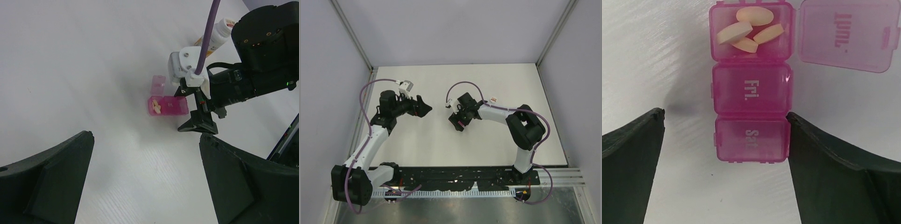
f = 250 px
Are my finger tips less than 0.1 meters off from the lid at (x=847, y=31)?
yes
